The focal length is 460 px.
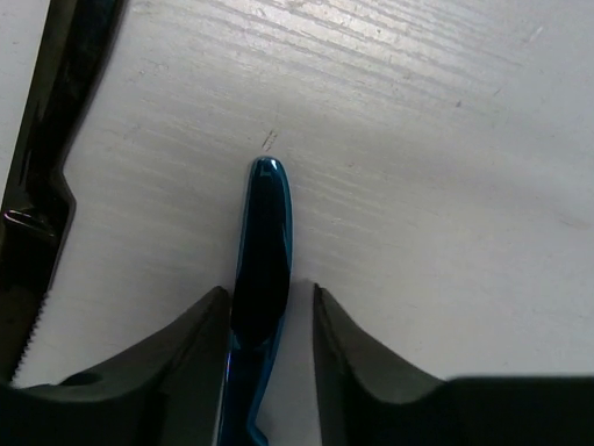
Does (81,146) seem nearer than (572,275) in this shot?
Yes

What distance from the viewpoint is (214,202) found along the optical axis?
14.0 centimetres

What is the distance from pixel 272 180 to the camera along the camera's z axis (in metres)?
0.136

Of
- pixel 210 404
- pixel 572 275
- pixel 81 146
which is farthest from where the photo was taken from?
pixel 572 275

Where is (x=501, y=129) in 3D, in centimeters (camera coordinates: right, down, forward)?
(6.2, -2.8, 14.1)

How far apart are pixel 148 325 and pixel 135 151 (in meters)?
0.057

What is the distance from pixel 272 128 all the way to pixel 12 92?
0.075 metres

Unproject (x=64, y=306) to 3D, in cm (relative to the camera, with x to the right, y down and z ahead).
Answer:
(-7.6, 2.7, 14.5)

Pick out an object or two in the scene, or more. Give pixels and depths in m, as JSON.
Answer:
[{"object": "black knife", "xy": [47, 185], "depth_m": 0.134}, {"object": "worktop", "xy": [476, 137], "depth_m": 0.141}, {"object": "blue knife", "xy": [263, 230], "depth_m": 0.139}]

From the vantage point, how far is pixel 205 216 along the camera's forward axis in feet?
0.463

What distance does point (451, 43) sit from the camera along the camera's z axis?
0.134m

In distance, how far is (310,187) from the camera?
141 millimetres

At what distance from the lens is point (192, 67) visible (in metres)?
0.131

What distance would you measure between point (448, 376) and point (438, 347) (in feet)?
0.042

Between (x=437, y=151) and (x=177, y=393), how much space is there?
105 millimetres

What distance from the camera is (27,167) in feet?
0.433

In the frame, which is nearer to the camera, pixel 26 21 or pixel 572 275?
pixel 26 21

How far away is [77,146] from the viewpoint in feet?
0.438
